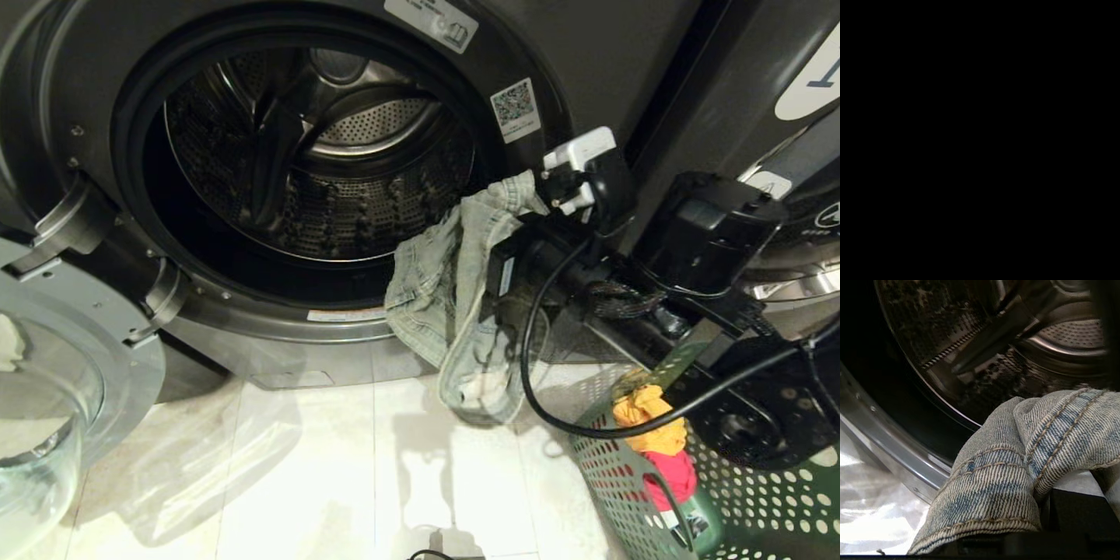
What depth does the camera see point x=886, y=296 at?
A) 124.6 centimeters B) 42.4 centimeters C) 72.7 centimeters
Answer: B
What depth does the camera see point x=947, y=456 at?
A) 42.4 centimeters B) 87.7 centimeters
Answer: A
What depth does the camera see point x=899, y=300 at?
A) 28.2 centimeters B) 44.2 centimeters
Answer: B
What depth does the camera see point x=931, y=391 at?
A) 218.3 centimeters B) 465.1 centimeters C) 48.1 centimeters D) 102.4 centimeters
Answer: C
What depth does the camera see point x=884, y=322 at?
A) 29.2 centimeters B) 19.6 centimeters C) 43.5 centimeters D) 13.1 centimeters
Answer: C
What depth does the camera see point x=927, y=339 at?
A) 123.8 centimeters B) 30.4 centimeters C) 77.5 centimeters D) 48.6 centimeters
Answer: D
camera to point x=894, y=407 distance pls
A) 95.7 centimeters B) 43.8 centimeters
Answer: B
